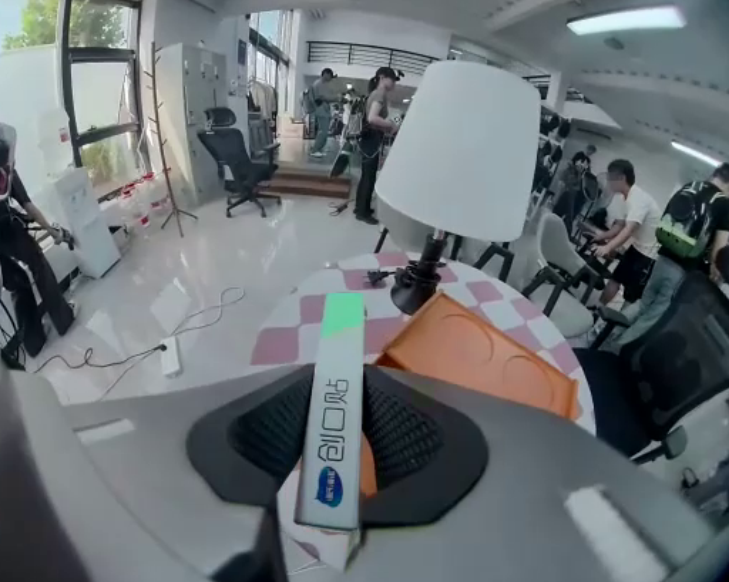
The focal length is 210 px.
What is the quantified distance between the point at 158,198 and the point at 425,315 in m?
2.779

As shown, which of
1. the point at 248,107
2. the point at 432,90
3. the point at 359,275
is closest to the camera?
the point at 432,90

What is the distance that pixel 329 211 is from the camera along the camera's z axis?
7.624ft

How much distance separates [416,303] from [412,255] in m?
0.186

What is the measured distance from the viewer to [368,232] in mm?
2079

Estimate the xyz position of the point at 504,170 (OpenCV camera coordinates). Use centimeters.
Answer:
(14.8, -12.0, 18.2)

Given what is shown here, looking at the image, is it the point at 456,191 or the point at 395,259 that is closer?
the point at 456,191

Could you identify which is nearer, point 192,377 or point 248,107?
point 192,377

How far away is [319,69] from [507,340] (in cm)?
555.9

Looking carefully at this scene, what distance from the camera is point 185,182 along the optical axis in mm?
1837

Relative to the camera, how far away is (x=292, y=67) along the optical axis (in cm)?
297.2

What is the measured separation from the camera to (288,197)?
2.501m

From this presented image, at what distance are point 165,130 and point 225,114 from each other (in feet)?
3.626

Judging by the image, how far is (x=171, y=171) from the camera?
1701mm

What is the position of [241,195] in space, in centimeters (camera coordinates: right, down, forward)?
(-140.9, -107.8, 207.6)

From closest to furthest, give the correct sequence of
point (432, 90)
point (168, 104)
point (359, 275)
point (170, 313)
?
point (432, 90) → point (359, 275) → point (170, 313) → point (168, 104)

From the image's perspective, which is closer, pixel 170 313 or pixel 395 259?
pixel 395 259

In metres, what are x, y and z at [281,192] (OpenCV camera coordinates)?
(-1.106, -1.305, 2.547)

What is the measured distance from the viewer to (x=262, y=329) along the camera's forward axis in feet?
1.054

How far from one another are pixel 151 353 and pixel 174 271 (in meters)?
0.733

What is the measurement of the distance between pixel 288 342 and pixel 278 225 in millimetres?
1931

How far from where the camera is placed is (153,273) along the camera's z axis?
1.205m

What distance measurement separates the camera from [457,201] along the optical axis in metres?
0.204
